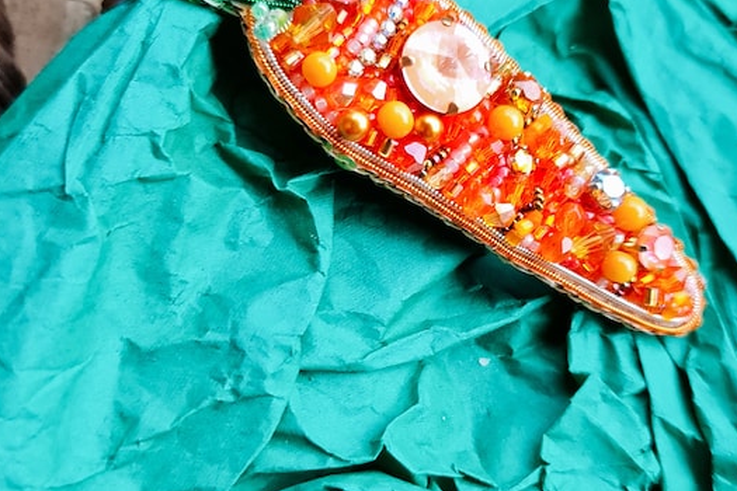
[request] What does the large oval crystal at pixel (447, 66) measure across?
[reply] 1.0cm
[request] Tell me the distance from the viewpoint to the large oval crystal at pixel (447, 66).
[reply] 16.9cm
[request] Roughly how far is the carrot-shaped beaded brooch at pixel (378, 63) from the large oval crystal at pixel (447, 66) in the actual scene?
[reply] 0.7cm
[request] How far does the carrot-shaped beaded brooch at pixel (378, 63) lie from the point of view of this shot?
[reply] 16.9cm
